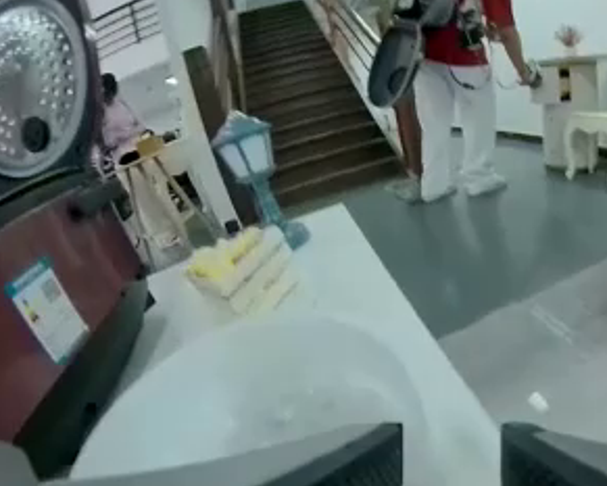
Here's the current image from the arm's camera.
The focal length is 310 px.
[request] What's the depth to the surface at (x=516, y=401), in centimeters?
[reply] 79.3 cm
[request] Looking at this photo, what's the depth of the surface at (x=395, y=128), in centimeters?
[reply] 260.0 cm
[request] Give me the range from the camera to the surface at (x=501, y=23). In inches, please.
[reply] 43.0 in
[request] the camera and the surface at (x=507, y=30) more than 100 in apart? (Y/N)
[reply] N
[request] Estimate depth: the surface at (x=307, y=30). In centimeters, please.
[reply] 426.5 cm
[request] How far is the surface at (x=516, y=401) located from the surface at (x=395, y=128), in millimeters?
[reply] 2386 mm
